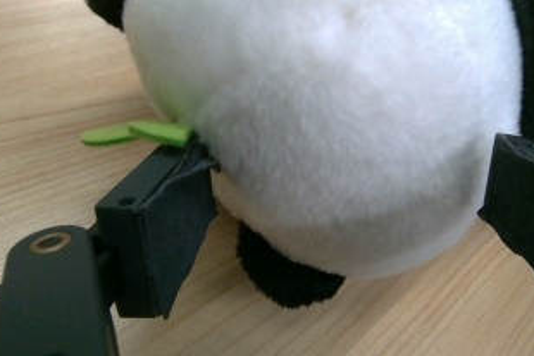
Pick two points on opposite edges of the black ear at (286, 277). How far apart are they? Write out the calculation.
True span ≈ 3.7 cm
Edge pixels: (237, 251), (325, 298)
Apparent span = √((325 − 237)² + (298 − 251)²) = 100 px
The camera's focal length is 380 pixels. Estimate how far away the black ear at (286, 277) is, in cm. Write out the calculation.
Distance = focal length × true span / apparent span = 380 × 3.7 / 100 = 14.1 cm
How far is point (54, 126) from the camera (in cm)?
14.6
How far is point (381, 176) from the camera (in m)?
0.101
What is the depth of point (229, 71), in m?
0.098
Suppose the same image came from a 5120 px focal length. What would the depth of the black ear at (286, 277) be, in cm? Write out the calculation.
Distance = focal length × true span / apparent span = 5120 × 3.7 / 100 = 189.4 cm
